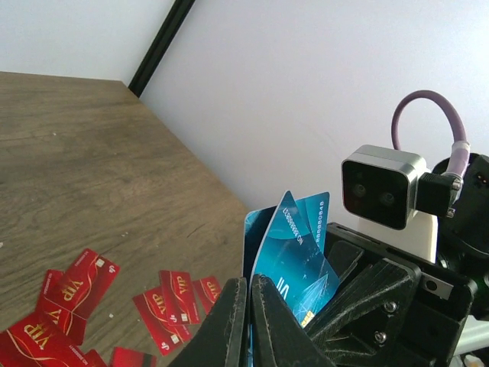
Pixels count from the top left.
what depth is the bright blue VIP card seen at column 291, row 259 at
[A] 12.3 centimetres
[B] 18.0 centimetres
A
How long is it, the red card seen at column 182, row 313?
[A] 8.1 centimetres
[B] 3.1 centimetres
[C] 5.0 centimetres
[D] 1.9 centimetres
A
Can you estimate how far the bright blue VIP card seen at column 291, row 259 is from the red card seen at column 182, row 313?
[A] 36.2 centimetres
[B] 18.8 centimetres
A
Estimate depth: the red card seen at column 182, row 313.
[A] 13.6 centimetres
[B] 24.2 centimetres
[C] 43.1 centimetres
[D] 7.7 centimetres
C
